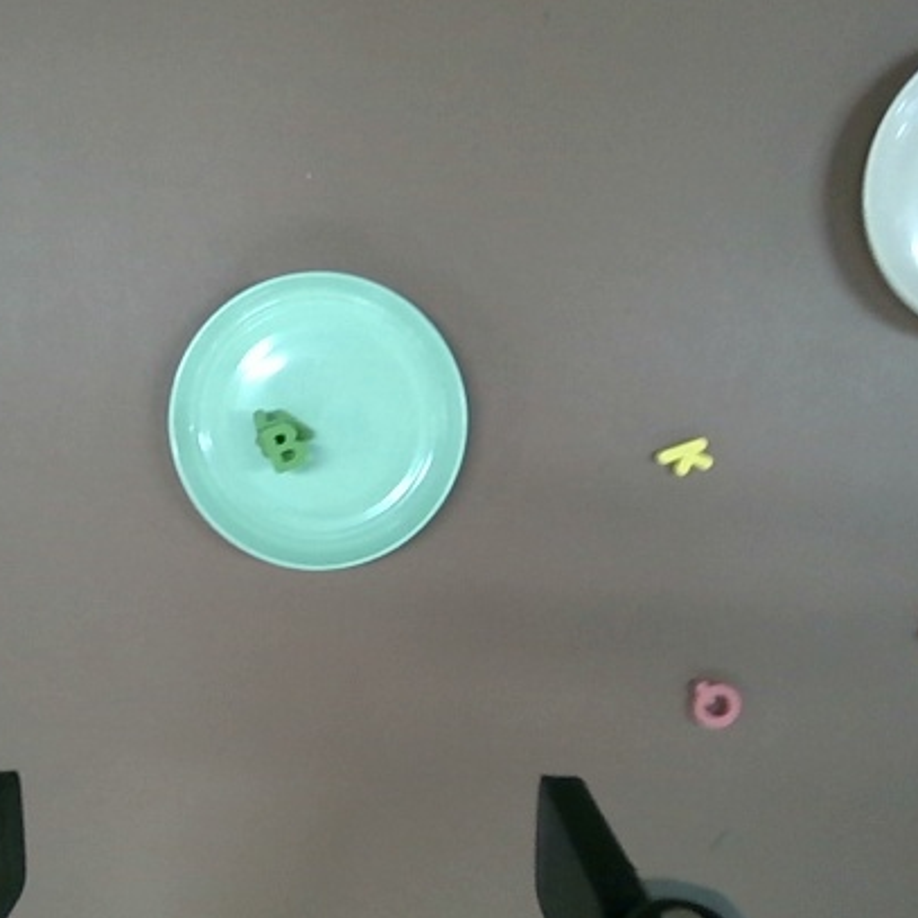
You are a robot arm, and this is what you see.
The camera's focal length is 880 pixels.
The green plate seen at column 323, row 348 sits 0.602 m from the camera.
The green plate seen at column 323, row 348 measures 0.200 m across.
